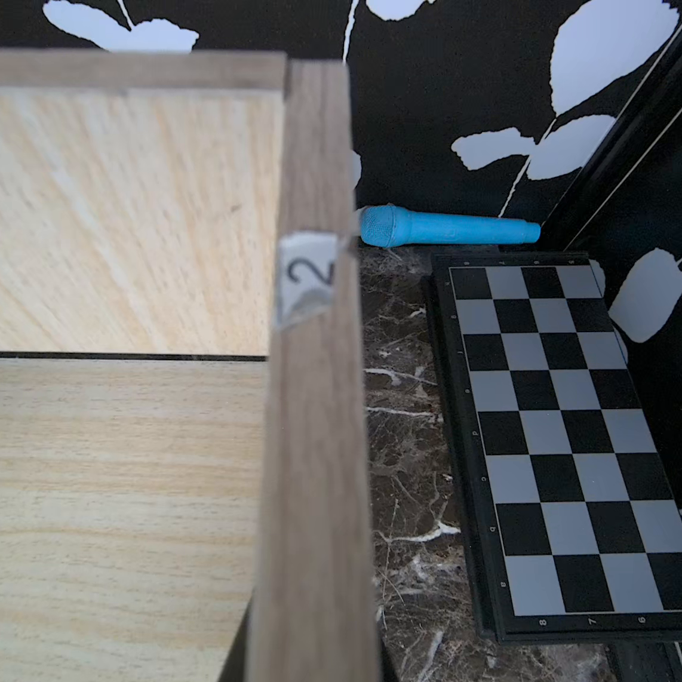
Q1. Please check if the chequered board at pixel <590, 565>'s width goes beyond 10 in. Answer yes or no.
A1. No

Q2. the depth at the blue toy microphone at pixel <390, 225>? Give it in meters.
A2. 0.481 m

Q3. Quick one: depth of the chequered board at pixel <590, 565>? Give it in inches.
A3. 13.1 in

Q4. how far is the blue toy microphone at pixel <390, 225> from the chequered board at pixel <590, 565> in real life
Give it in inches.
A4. 14.6 in

